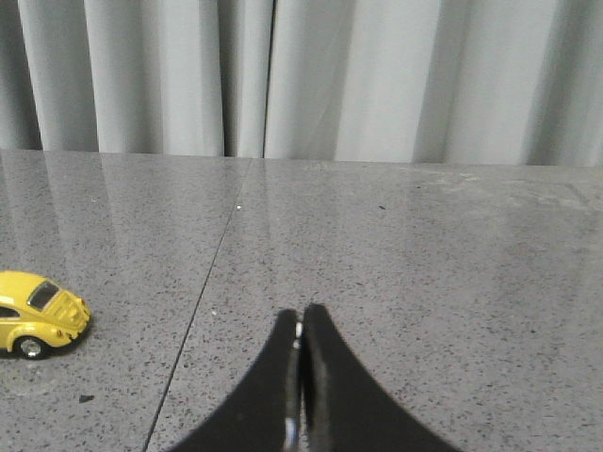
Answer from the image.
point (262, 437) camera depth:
2.5in
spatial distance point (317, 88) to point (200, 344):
19.0in
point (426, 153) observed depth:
28.6in
